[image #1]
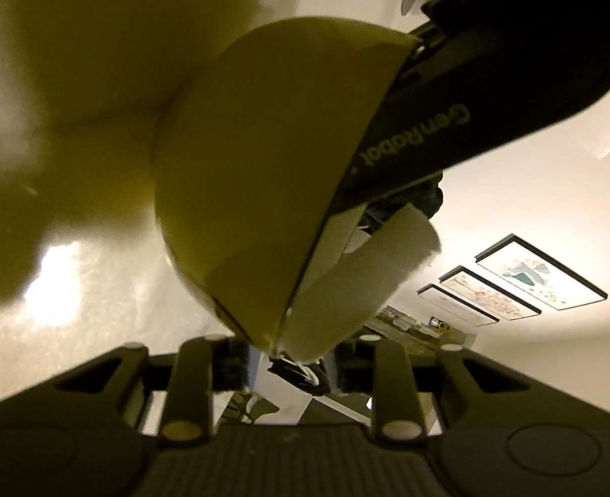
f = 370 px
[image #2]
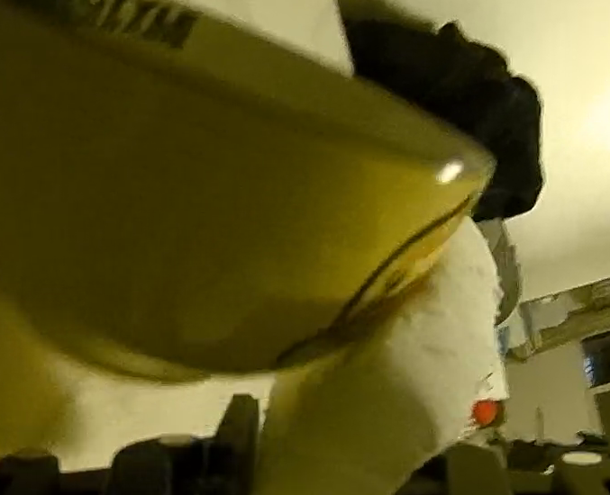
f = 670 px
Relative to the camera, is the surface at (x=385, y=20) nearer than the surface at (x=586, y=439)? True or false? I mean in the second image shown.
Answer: True
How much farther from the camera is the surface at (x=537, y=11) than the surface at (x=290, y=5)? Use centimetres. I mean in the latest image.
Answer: 89 cm
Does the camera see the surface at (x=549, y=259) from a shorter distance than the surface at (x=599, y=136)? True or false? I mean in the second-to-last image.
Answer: False
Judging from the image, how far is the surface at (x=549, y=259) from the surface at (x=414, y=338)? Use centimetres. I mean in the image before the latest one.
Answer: 312 cm
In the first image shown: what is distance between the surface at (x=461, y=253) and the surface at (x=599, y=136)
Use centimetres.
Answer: 136 cm
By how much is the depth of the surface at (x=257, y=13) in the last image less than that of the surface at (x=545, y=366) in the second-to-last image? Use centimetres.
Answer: 203 cm
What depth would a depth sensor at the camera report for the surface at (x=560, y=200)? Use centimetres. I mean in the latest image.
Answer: 265 cm
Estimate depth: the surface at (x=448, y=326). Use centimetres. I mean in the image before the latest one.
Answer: 389 cm
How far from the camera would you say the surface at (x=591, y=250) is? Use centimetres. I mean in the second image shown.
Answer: 350 cm
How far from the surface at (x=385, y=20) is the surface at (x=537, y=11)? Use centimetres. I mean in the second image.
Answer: 37 cm
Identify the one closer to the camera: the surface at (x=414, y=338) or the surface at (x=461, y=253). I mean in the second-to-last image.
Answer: The surface at (x=461, y=253)
